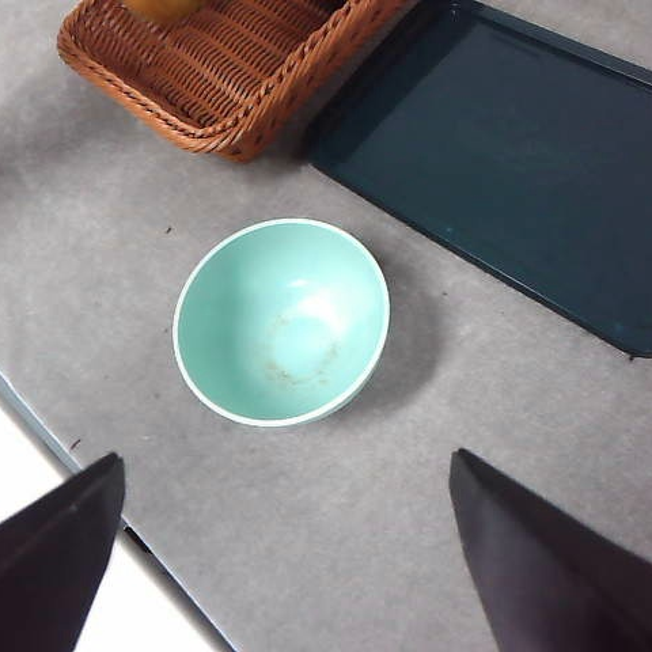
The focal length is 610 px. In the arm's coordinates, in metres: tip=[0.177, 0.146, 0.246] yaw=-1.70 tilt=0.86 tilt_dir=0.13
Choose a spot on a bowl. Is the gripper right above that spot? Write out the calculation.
Bowl: pixel (283, 322)
Spot straight below the gripper: (408, 563)
Error right in the image ~ -0.065 m
Error up in the image ~ 0.141 m
Image right, in the arm's axes = (cos(yaw), sin(yaw)) = (cos(-1.70), sin(-1.70)) = (-0.129, -0.992)
Image up, in the arm's axes = (-sin(yaw), cos(yaw)) = (0.992, -0.129)
Move = error right * image right + error up * image up = -0.065 * (-0.129, -0.992) + 0.141 * (0.992, -0.129) = (0.148, 0.046) m
Target = tip + move = (0.177, 0.146) + (0.148, 0.046) = (0.325, 0.192) m
Distance to move = sqrt(0.148**2 + 0.046**2) = 0.155 m
Lined up (within 0.02 m)? 0.155 >= 0.02, so no
